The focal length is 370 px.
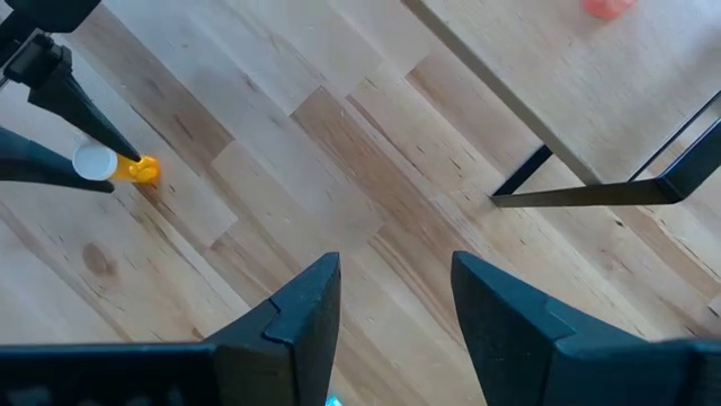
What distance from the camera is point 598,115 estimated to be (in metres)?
0.153

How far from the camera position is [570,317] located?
0.218 feet

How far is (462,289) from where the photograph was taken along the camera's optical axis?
9.7 cm

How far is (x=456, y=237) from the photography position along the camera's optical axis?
0.299 meters

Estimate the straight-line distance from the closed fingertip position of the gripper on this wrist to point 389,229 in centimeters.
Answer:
19.0

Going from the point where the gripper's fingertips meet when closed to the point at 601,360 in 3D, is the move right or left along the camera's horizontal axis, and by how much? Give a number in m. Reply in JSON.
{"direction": "right", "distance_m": 0.021}

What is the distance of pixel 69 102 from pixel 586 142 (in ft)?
0.937

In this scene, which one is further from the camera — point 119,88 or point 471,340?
point 119,88

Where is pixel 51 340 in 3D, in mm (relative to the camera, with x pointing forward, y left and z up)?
(298, 260, -112)

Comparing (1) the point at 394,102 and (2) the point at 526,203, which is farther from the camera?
(1) the point at 394,102

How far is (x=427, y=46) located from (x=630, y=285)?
260mm

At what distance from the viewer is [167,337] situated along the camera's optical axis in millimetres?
297

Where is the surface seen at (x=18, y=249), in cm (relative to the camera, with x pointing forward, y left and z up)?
(30.0, 28.9, -3.8)

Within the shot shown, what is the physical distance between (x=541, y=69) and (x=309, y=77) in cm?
19.8

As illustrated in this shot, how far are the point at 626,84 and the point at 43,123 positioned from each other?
41.0cm

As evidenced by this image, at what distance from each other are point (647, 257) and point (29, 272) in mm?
512

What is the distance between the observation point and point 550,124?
6.01 inches

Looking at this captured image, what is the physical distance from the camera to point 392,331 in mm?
297

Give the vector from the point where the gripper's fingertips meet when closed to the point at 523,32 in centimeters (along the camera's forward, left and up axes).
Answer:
(4.5, -5.6, 9.1)

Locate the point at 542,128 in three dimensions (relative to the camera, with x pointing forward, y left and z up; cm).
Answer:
(15.5, -7.4, 3.2)

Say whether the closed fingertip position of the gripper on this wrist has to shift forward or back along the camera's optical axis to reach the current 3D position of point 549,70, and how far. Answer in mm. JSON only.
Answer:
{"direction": "forward", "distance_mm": 44}

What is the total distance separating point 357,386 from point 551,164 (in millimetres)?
242

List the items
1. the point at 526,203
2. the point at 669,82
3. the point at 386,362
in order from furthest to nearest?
1. the point at 386,362
2. the point at 526,203
3. the point at 669,82

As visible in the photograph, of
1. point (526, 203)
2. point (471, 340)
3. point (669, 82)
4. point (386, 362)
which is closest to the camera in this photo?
point (471, 340)

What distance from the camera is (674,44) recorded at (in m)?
0.153

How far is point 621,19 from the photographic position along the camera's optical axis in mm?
154
